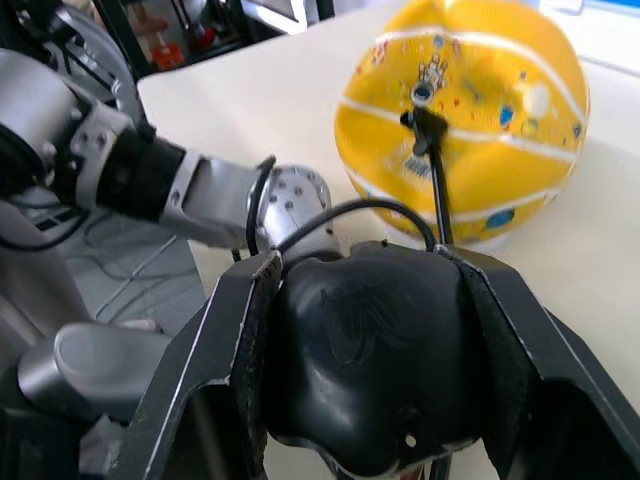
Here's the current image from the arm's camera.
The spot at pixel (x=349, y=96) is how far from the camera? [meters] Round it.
0.31 m.
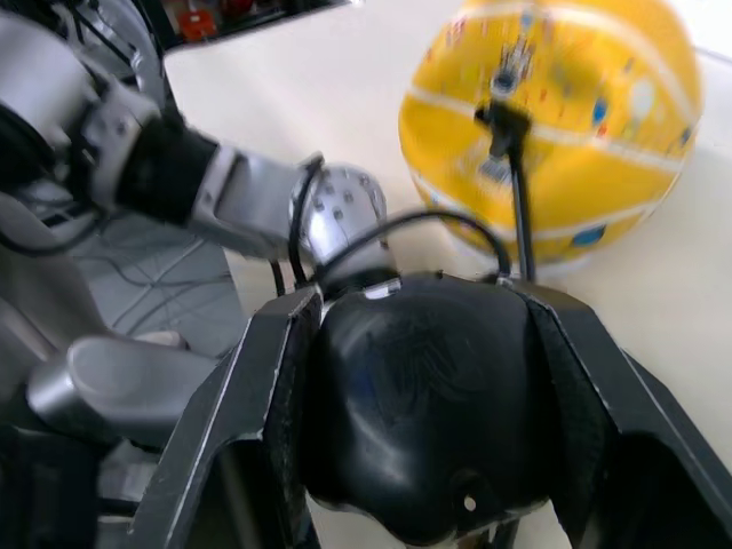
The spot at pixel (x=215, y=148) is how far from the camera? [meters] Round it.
0.26 m.
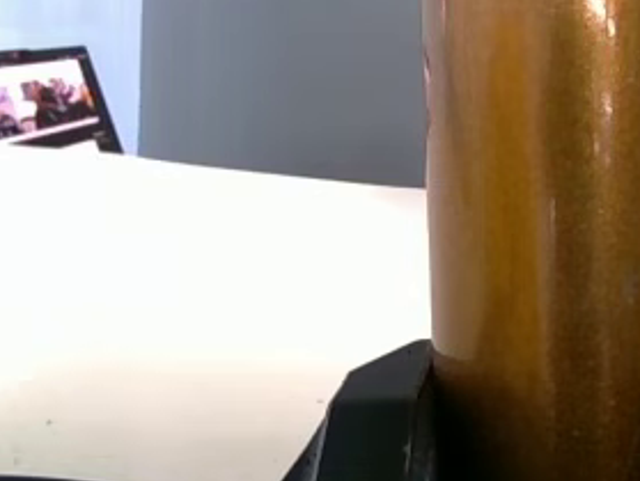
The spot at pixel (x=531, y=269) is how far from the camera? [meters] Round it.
0.07 m.
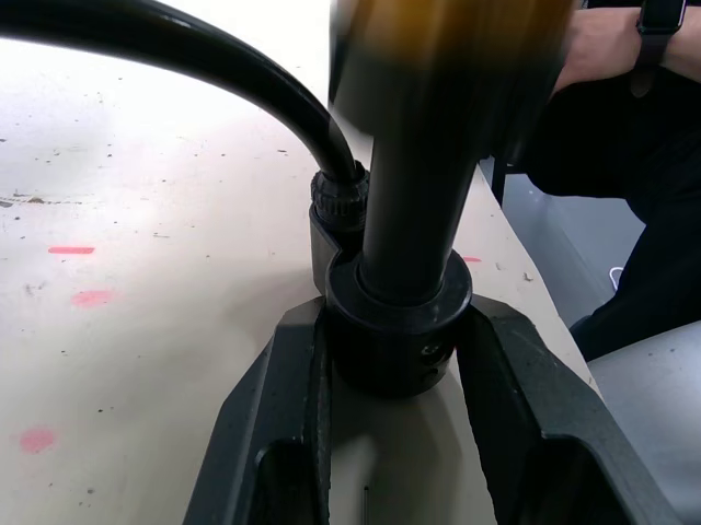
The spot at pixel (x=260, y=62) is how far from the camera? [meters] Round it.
0.06 m.
